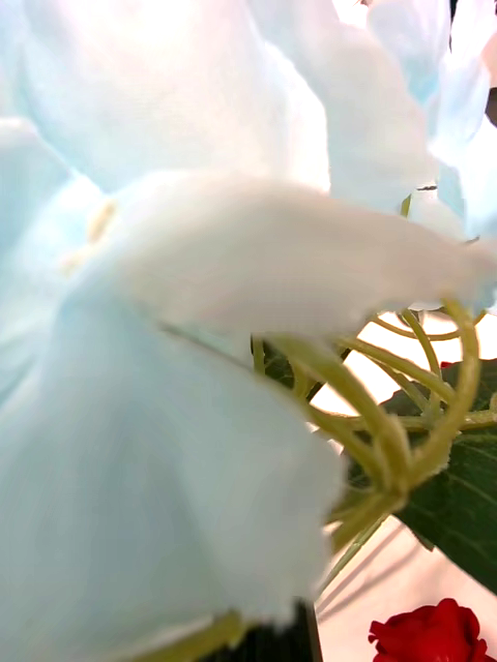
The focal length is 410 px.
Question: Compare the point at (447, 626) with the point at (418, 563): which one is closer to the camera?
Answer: The point at (447, 626)

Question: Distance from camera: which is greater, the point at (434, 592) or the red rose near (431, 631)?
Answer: The point at (434, 592)

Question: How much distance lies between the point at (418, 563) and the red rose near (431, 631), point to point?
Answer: 90 millimeters

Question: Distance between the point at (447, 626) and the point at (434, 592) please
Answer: 66 millimeters

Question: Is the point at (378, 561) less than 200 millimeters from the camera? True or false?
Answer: False

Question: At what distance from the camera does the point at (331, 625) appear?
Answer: 383 millimeters

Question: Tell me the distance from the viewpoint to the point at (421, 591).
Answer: 352 millimeters

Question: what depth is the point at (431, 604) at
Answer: 341 millimeters

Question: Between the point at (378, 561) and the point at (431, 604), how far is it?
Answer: 58 millimeters

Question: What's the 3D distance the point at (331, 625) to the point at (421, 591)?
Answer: 94 millimeters

